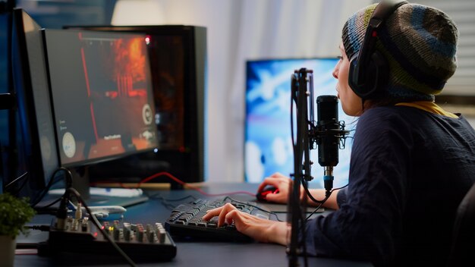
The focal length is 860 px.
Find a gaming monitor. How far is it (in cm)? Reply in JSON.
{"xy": [31, 105], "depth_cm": 178.2}
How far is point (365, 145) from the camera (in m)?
1.616
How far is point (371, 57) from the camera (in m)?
1.720
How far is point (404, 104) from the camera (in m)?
1.732
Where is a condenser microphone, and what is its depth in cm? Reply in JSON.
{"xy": [328, 136], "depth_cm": 177.7}
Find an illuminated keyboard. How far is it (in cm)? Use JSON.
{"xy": [209, 229], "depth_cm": 173.5}
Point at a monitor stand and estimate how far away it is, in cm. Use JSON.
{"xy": [103, 193], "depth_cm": 234.1}
